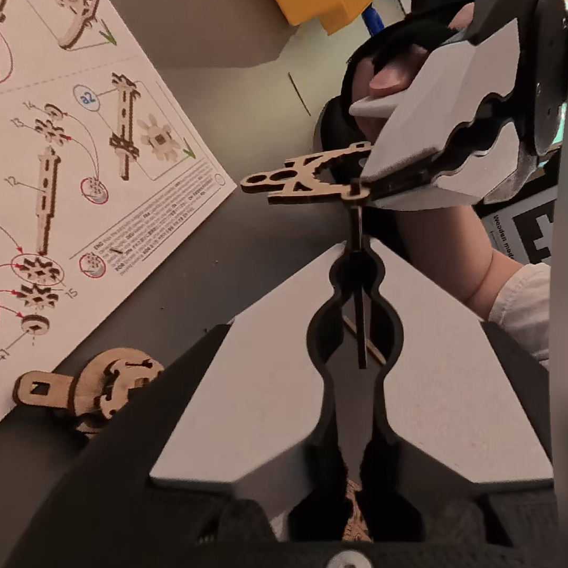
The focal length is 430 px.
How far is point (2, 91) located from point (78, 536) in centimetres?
14.3

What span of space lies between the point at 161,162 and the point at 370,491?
0.210 meters

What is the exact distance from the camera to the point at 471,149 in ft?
0.500

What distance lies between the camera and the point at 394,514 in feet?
0.776

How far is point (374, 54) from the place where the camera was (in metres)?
0.202

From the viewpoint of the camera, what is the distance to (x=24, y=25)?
166 mm

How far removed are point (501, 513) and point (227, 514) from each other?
0.126 feet

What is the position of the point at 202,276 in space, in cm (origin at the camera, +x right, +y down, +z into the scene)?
(-3.3, -0.4, 20.0)

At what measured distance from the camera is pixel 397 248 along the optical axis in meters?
0.387

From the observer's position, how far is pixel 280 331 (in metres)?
0.095

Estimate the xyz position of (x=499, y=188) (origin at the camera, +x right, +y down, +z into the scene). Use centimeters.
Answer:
(9.8, -4.3, 17.6)

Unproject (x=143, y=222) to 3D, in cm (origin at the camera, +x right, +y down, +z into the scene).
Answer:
(-5.1, -2.5, 18.1)

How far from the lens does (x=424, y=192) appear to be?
0.137 metres

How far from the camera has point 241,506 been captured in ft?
0.207

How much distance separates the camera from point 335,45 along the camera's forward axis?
1.463ft
